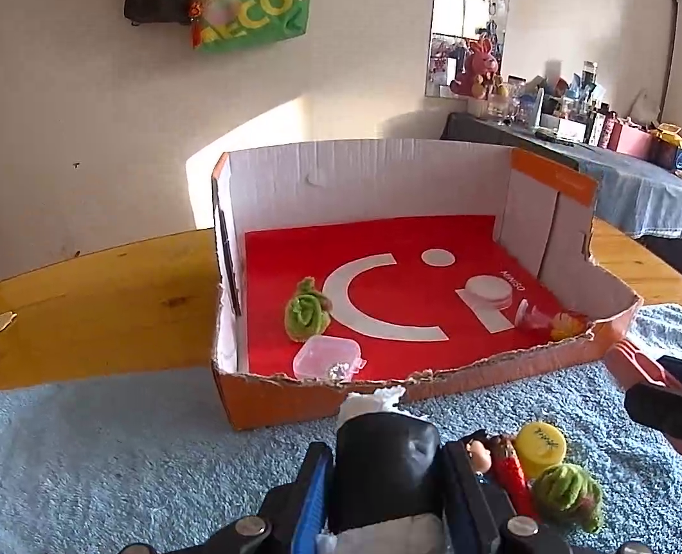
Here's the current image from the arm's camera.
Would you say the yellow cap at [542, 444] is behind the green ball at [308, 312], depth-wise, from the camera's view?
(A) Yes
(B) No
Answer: B
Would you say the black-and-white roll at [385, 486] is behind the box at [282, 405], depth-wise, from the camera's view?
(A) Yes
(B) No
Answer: B
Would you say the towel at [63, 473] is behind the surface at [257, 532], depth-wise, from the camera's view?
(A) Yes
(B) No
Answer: A
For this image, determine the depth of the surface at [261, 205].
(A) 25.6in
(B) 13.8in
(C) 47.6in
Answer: B
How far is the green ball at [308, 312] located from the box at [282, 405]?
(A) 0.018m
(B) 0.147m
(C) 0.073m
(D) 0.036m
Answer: C
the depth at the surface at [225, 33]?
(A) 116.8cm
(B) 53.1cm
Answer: A
